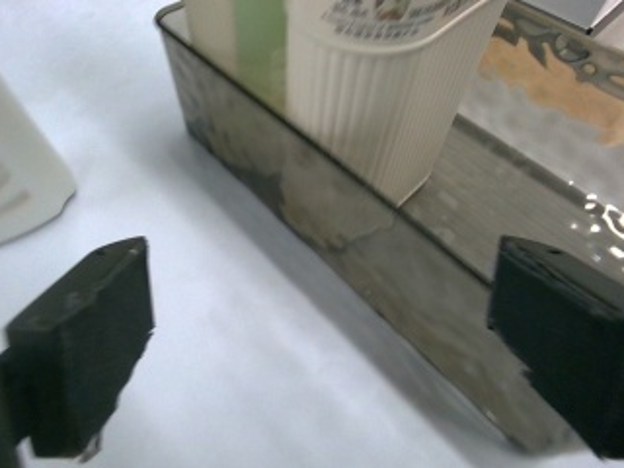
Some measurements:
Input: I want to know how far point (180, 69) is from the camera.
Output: Somewhere near 21.4 centimeters.
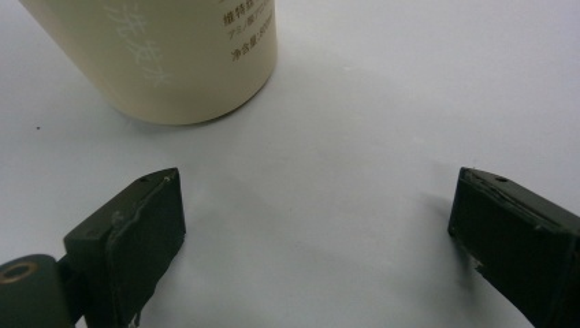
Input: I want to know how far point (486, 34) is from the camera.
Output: Somewhere near 13.9 centimeters.
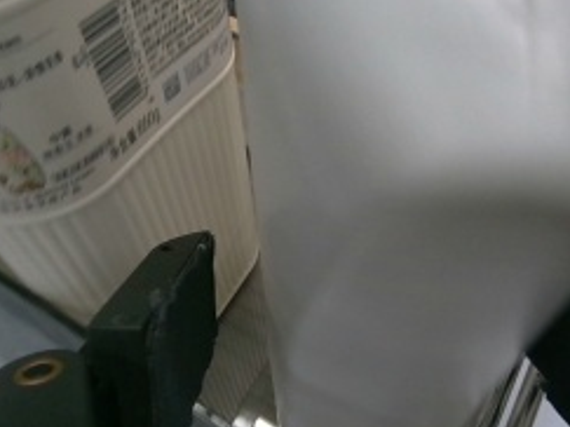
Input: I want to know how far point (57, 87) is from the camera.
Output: Somewhere near 11.4 centimeters.
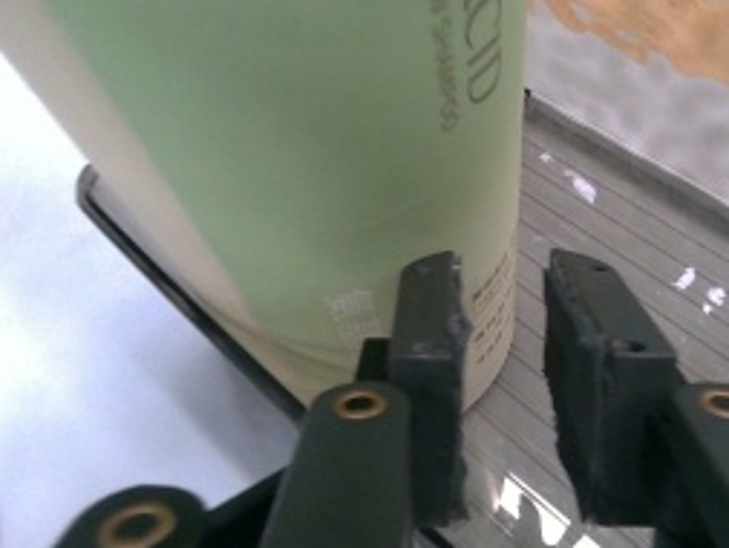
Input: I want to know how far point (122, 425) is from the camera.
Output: Somewhere near 20.0 centimeters.
